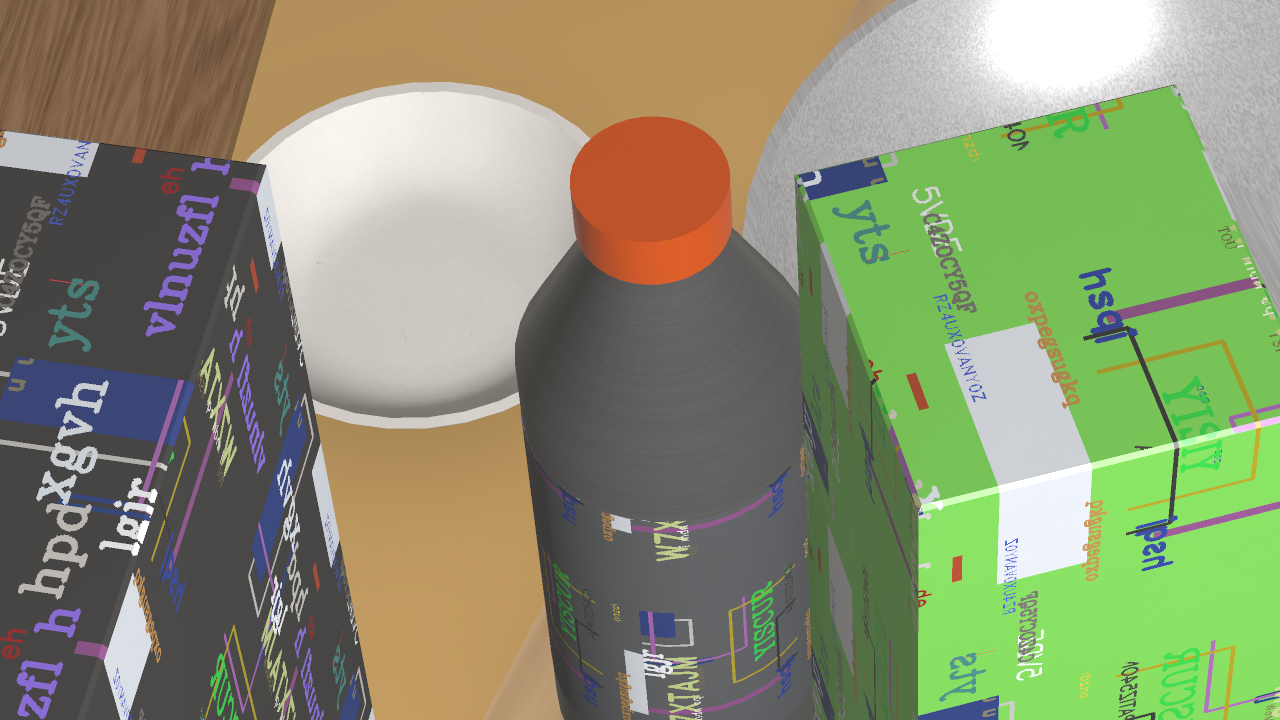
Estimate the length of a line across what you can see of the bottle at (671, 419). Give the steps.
Real span: about 5.5 cm
Edges: (522, 425), (802, 415)
Span in pixels = sqrt((802 - 522)^2 + (425 - 415)^2) = 280 px
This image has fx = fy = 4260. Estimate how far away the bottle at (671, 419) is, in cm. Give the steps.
Distance from the camera = focal length * real span / span in pixels = 4260 * 5.5 / 280 = 83.7 cm
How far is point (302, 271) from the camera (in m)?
1.008
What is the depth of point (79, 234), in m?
0.663
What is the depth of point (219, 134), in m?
1.878
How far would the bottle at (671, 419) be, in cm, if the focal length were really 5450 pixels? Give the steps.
Distance from the camera = focal length * real span / span in pixels = 5450 * 5.5 / 280 = 107.1 cm
